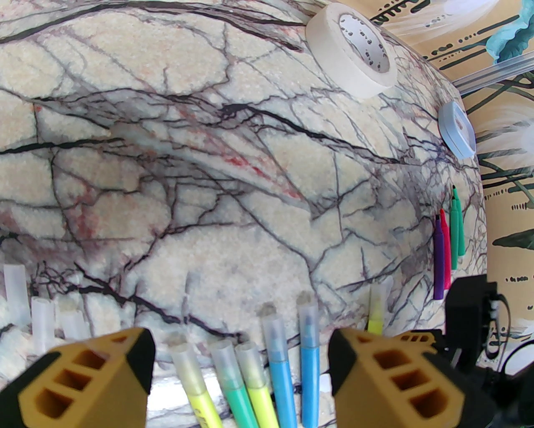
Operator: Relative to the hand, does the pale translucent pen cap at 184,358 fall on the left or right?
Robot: left
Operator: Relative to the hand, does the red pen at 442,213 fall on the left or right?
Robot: right
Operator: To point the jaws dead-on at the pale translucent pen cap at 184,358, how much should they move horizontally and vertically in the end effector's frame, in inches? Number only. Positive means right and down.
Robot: -1.2, 2.8
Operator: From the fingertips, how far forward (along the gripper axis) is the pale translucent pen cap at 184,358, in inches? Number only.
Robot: 1.2
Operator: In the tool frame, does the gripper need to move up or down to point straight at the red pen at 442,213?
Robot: down
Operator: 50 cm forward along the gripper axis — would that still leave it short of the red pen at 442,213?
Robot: no
